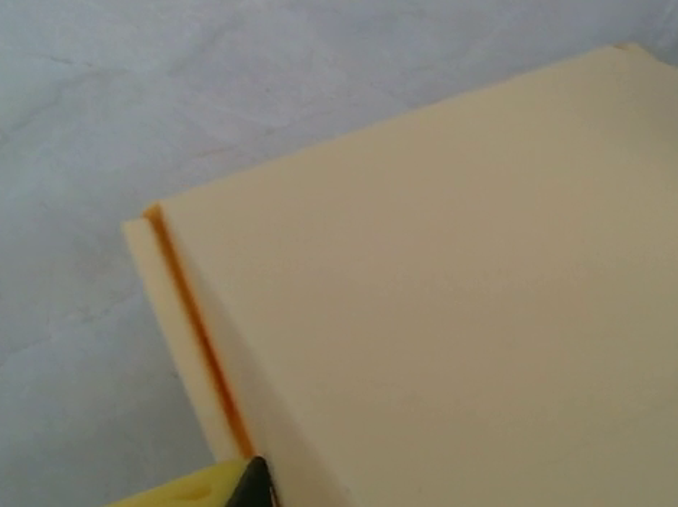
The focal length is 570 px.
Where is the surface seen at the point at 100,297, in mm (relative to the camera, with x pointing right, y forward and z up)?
(-68, 164, -13)

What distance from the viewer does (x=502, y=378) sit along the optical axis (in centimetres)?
9.5

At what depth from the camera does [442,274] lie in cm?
11.3

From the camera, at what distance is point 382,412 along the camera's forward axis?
0.301ft

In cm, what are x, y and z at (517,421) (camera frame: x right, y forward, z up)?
(2.9, 8.9, -2.7)

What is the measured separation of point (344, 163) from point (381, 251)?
3.2cm

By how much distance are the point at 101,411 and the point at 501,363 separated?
103mm

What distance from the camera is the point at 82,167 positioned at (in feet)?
0.63

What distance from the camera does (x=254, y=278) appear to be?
0.12 meters

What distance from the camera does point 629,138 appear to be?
0.14m

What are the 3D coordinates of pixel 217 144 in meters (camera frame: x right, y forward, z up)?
(-0.041, 0.198, 0.037)

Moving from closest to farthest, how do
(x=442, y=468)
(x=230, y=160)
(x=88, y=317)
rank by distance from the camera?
(x=442, y=468) < (x=88, y=317) < (x=230, y=160)

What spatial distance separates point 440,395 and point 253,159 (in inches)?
4.88

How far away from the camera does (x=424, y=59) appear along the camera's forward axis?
0.23m

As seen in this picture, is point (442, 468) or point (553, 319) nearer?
point (442, 468)

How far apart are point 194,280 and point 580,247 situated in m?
0.08

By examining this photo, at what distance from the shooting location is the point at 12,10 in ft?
0.78

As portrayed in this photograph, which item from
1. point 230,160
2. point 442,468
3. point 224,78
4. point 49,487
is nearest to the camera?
point 442,468

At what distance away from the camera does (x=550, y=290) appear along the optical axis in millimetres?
108

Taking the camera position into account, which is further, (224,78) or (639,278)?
(224,78)

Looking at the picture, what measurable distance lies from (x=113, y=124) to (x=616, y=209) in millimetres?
165

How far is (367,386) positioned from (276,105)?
13.9 centimetres

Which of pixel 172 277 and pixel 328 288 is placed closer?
pixel 328 288
